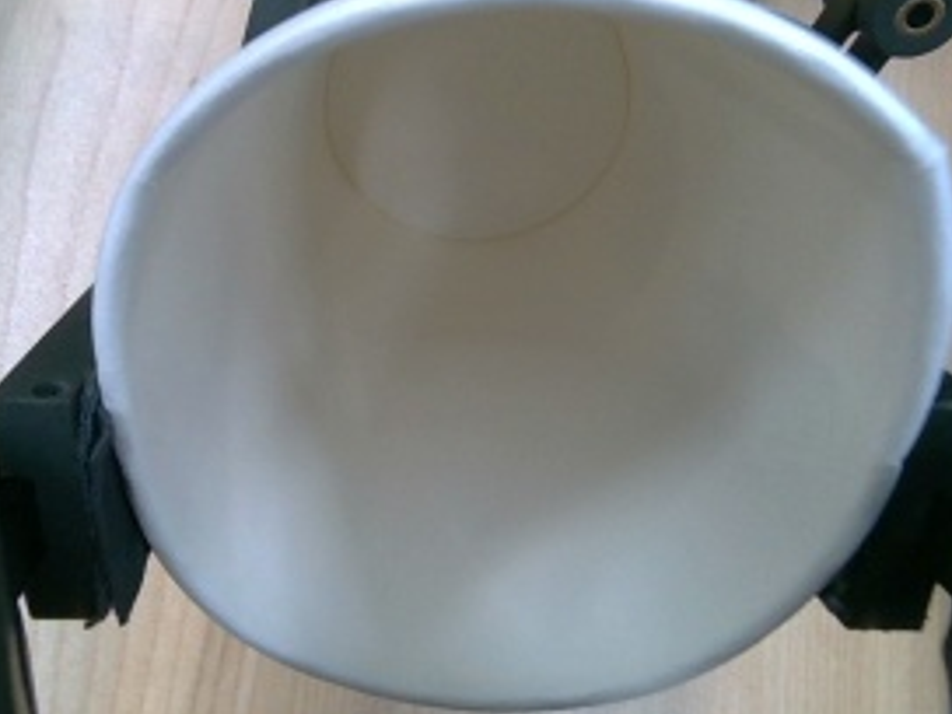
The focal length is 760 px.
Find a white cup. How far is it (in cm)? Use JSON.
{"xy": [453, 348], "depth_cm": 10.8}
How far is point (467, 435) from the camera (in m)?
0.097
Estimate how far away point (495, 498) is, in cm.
9.0
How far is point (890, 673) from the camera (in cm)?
19.2
